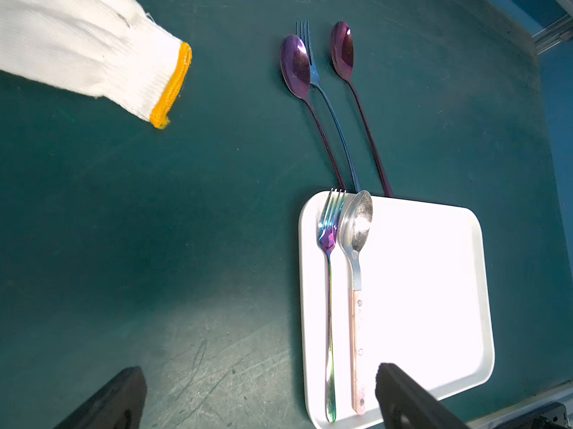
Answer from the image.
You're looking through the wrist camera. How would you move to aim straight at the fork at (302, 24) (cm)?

Right: 4.6 centimetres, then up: 15.5 centimetres

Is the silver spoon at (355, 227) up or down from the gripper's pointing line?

Down

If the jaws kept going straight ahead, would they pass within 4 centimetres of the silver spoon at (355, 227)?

No

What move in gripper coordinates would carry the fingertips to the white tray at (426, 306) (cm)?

Right: 20.4 centimetres, then down: 13.2 centimetres, then forward: 16.0 centimetres

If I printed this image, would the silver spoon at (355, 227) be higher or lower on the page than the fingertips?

Higher

